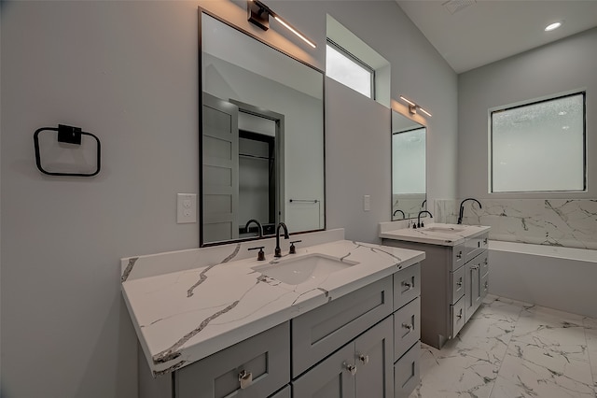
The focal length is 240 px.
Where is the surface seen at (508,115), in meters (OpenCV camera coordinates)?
(2.87, -1.14, 3.24)

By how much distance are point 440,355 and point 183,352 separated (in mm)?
1989

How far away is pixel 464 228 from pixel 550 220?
1.44 metres

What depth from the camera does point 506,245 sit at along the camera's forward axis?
301 cm

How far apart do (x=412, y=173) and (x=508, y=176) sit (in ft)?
5.98

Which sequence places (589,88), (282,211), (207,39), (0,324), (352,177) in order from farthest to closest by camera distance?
(589,88)
(352,177)
(282,211)
(207,39)
(0,324)

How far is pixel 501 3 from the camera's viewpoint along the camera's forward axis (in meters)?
2.21

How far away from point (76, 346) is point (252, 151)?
99 cm

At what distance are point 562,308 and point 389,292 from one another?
263 centimetres

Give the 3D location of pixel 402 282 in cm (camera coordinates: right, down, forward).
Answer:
(51, 41, 116)

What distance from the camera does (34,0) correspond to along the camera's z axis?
2.36 ft

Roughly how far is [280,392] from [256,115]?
3.79 feet

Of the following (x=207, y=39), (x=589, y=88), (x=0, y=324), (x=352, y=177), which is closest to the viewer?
(x=0, y=324)

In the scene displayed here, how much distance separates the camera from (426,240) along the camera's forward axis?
5.93 feet

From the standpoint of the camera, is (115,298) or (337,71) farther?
(337,71)

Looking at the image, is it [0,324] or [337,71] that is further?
[337,71]

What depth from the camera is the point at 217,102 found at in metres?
1.09

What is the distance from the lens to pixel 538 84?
9.61ft

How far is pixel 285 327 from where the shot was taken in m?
0.66

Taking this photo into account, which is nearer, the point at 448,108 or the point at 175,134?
the point at 175,134

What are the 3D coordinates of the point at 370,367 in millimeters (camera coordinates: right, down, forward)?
(296, 690, 975)

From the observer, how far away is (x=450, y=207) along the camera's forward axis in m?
3.26

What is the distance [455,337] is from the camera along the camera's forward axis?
1.96 meters
